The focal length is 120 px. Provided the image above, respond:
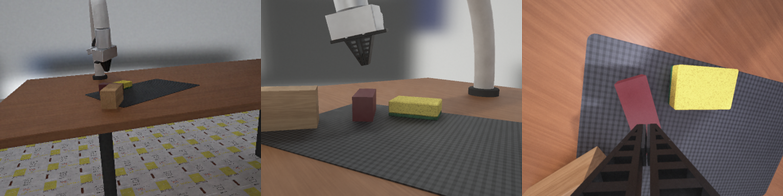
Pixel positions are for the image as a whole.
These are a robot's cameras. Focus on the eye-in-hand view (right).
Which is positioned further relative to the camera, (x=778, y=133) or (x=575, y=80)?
(x=778, y=133)

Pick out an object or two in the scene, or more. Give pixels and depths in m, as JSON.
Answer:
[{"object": "block", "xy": [637, 101], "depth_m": 0.135}, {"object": "sponge", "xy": [701, 87], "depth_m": 0.164}]

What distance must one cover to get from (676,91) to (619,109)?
0.294 ft

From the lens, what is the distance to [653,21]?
162 mm

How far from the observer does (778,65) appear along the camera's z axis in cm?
22.3

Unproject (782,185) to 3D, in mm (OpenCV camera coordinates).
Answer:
(354, 236, 317)

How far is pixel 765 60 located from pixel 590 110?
12.47 inches

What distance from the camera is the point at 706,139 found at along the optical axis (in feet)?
0.742

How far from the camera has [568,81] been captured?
157 mm

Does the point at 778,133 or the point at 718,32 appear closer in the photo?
the point at 718,32

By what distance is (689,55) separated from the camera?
0.183 meters

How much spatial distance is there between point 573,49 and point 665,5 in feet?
0.451

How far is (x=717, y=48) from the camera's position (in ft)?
0.623

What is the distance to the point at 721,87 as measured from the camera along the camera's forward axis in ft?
0.560

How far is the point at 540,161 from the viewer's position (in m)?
0.173

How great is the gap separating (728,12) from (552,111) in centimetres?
30.0

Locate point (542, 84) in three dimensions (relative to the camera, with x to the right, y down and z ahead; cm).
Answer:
(-14.4, -1.7, 15.2)

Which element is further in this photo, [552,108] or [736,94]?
[736,94]
